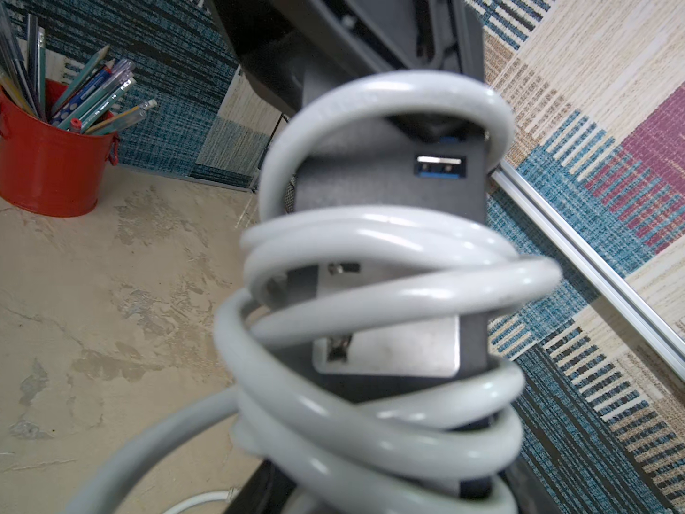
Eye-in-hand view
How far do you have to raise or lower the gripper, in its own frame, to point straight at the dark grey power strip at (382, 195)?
Up: 0.069 metres
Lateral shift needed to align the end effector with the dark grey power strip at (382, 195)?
Left: 0.002 metres
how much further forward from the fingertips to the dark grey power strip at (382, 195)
Around 0.020 metres
